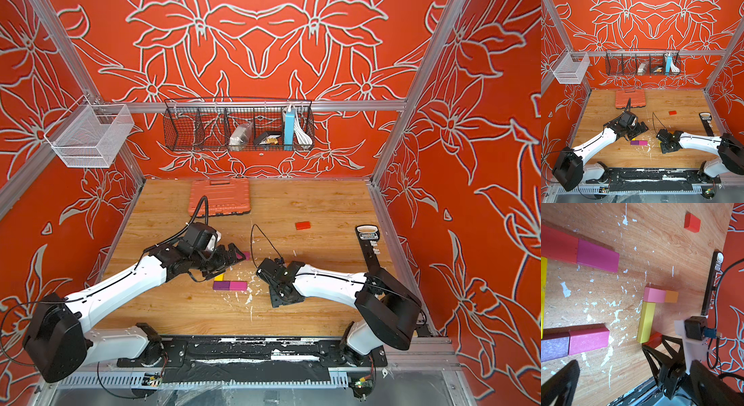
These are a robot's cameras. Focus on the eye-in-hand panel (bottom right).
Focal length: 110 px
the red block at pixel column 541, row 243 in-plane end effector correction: 96 mm to the left, 85 mm up.
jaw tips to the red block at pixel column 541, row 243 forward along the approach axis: 69 mm.
